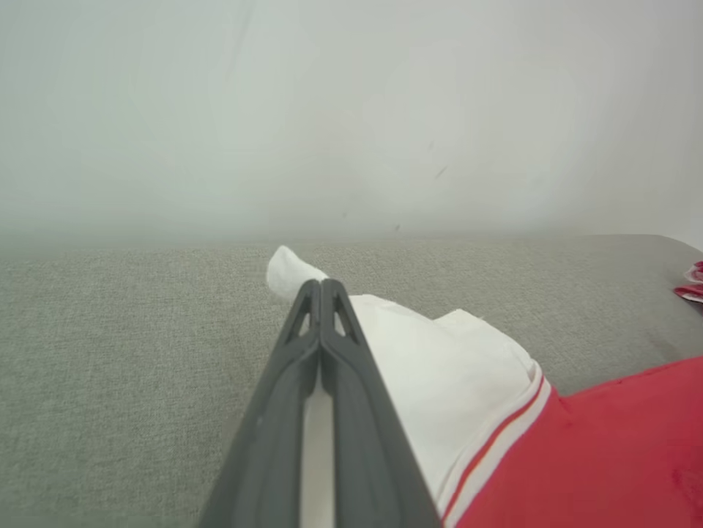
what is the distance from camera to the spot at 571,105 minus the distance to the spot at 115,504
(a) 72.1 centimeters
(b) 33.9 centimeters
b
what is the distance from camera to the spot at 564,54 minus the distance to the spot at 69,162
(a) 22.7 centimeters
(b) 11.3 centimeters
b
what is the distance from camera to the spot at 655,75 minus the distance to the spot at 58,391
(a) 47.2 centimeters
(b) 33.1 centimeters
b
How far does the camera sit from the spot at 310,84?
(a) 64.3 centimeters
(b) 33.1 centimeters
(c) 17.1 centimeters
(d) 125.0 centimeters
b
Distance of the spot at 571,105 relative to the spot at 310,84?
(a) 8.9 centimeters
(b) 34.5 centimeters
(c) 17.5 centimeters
b
